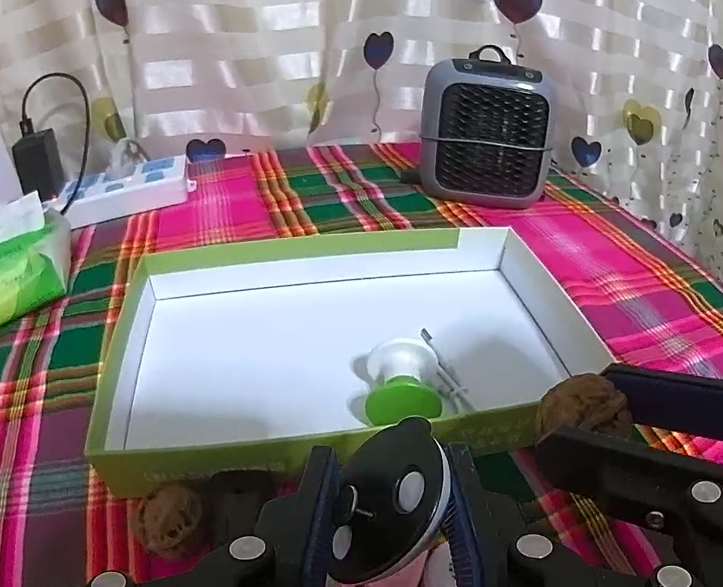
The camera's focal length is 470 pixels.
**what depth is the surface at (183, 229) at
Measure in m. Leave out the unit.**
0.371

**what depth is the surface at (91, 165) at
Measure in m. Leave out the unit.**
0.449

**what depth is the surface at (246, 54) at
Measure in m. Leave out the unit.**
0.441

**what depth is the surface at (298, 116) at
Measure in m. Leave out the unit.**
0.512

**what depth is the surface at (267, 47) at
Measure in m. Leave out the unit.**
0.445

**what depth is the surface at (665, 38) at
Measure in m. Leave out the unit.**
0.507

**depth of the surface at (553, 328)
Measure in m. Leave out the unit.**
0.256

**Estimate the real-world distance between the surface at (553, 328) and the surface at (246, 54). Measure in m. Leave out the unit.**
0.408

